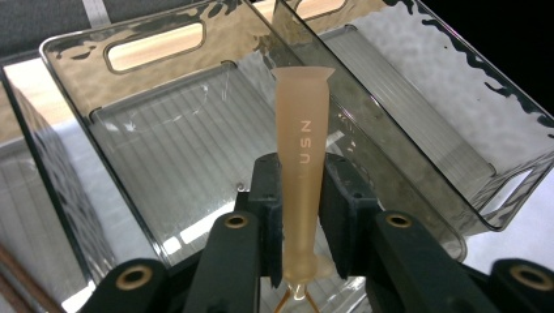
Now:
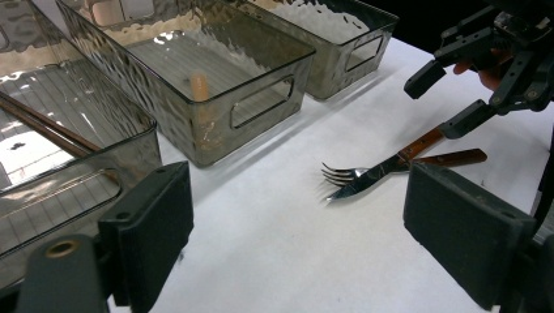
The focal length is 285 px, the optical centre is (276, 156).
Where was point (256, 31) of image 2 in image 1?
[364, 152]
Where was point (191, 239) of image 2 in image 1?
out of view
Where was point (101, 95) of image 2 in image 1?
hidden
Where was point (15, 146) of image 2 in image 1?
out of view
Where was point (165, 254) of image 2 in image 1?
on the gripper
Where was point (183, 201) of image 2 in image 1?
on the gripper
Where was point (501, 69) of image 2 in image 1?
out of view
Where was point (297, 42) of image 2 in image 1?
[434, 215]
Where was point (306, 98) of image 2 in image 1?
hidden
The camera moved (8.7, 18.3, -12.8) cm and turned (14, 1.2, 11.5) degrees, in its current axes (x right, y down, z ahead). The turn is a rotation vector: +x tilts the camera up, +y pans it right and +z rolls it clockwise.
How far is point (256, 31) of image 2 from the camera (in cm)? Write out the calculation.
In image 1: (364, 152)
Lens distortion: small
Without the rotation = (364, 152) rotated by (-14, -1.2, -11.5) degrees = (364, 205)
Shift in y = 205 - 31 = 174 px
Pixels from centre = 205 - 156 = 49 px
Depth = (focal length · move down - pixels from centre · move ahead) / shift = (285 · 18.3 - 49 · (-12.8)) / 174 = (5215.5 - (-627.2)) / 174 = 5842.7 / 174 = 33.6 cm
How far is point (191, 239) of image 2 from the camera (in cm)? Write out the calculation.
In image 1: out of view, so can't triangulate
Depth ≈ 21.6 cm
